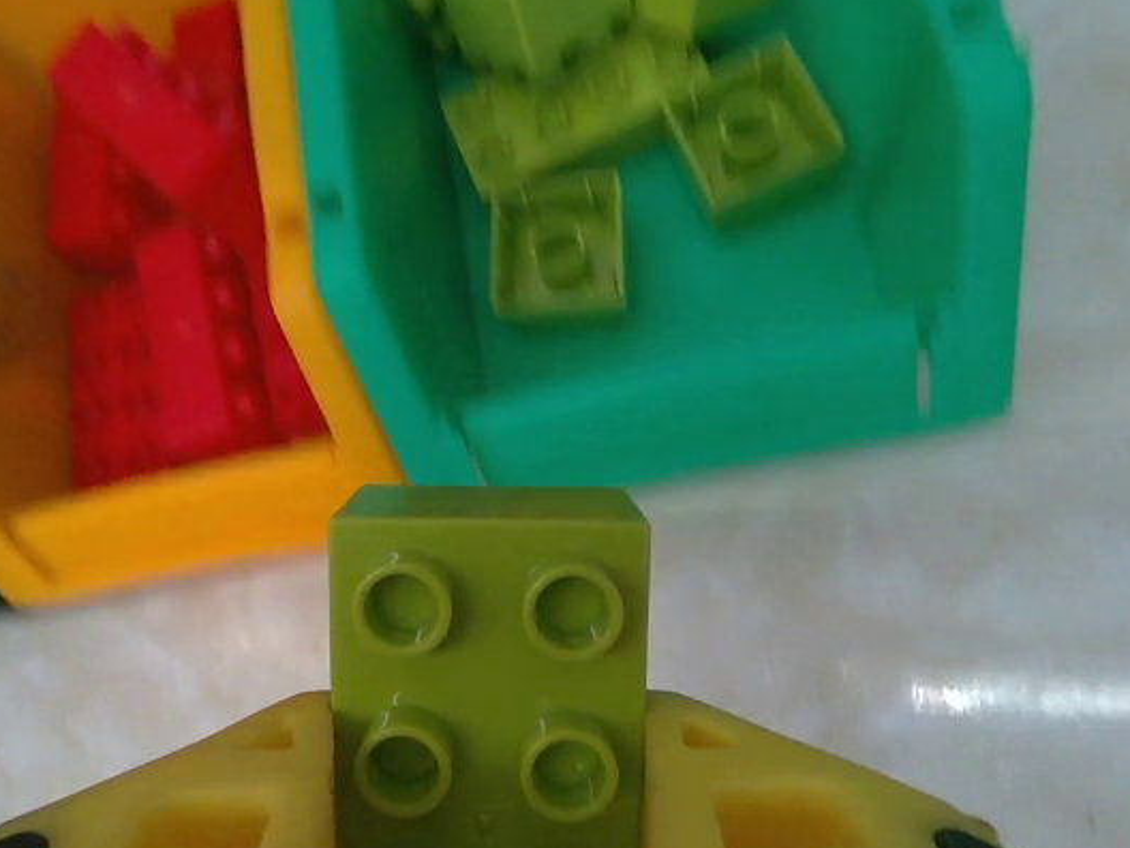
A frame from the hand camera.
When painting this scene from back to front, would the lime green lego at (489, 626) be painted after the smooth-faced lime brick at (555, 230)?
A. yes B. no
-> A. yes
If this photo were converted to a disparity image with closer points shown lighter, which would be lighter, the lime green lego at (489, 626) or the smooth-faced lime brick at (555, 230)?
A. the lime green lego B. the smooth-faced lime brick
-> A. the lime green lego
